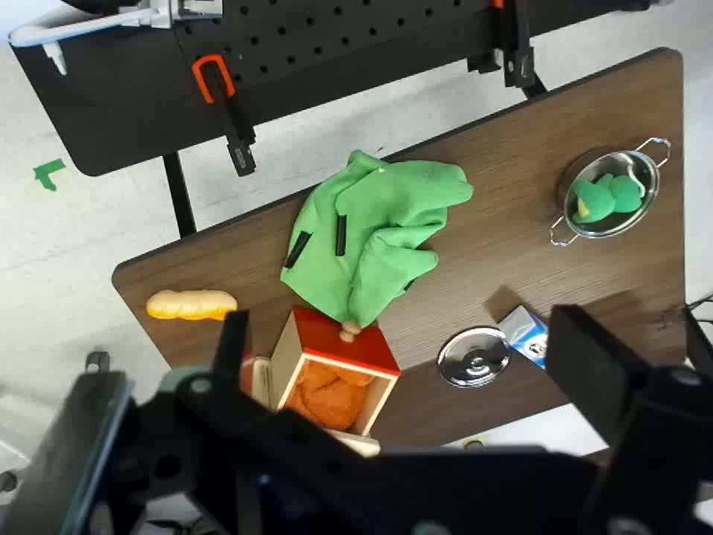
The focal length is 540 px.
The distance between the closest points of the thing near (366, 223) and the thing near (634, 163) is 12.1 centimeters.
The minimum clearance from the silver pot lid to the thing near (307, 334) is 9.4 centimeters.
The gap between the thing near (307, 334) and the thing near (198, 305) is 5.8 centimeters.
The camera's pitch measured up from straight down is 33 degrees.
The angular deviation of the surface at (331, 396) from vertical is 67 degrees.
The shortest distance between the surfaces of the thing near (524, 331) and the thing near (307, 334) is 15.0 centimeters.
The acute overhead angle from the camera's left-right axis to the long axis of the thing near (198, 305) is 9 degrees.
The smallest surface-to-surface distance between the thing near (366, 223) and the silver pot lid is 13.0 centimeters.
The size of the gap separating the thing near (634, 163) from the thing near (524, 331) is 9.0 centimeters.
